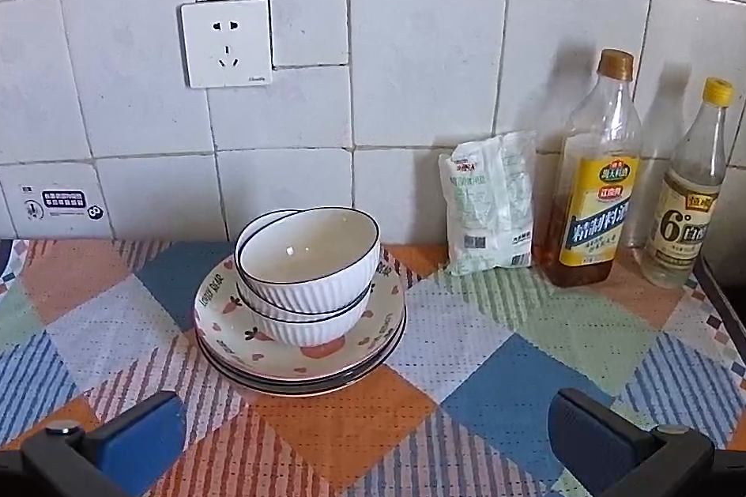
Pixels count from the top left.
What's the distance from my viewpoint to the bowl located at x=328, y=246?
roughly 50cm

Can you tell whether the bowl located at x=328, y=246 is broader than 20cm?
no

